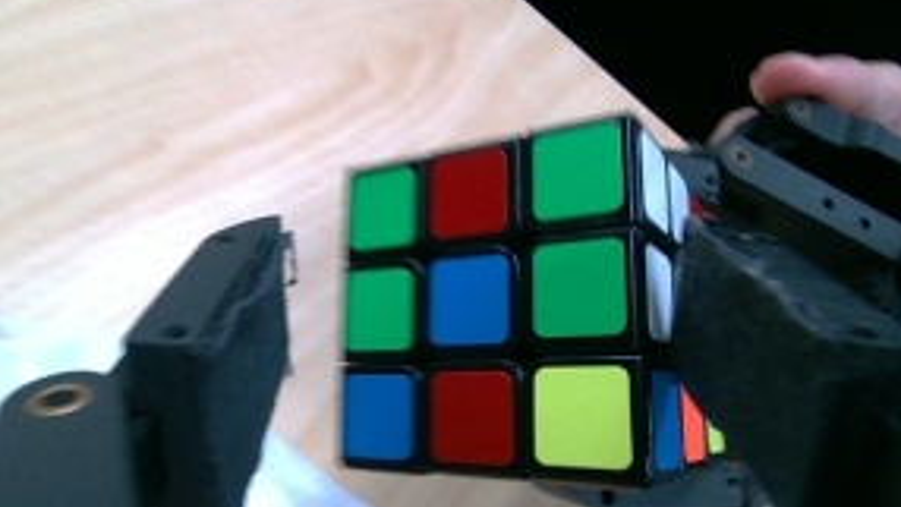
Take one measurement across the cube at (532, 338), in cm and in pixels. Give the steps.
Real span ≈ 5.6 cm
Endpoints: (532, 136), (532, 477)
Span in the image = 477 - 136 = 341 px
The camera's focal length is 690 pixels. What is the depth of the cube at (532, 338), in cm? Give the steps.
Depth = focal length × real span / span in the image = 690 × 5.6 / 341 = 11.3 cm
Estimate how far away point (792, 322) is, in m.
0.068
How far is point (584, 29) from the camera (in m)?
0.665
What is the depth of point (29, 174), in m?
0.231
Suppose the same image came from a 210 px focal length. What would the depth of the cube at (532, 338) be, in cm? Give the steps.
Depth = focal length × real span / span in the image = 210 × 5.6 / 341 = 3.4 cm
